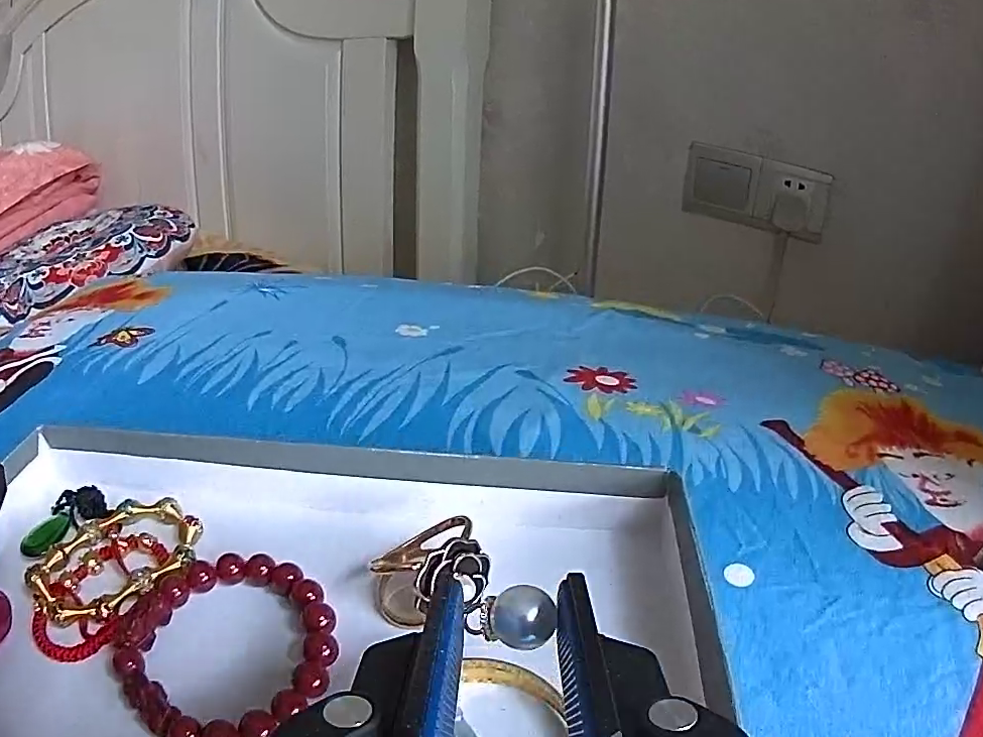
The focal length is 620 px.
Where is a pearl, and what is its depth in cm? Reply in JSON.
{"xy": [523, 612], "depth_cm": 12.2}
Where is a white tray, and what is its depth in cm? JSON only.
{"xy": [30, 735], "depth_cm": 14.4}
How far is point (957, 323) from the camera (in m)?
0.624
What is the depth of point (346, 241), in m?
0.857
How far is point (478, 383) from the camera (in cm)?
34.8
